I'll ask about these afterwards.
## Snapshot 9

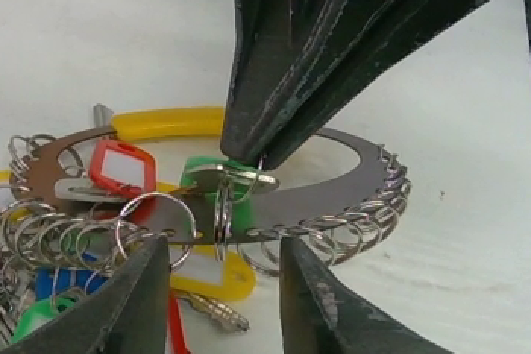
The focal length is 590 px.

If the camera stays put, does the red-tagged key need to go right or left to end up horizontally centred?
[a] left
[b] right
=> b
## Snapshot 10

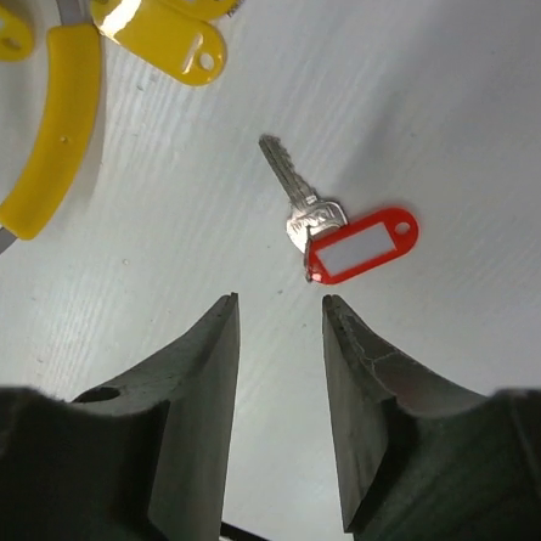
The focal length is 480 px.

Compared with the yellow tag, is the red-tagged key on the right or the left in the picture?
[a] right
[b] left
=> a
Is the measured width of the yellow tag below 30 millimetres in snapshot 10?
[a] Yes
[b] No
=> a
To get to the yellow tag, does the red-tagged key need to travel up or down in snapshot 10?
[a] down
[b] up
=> b
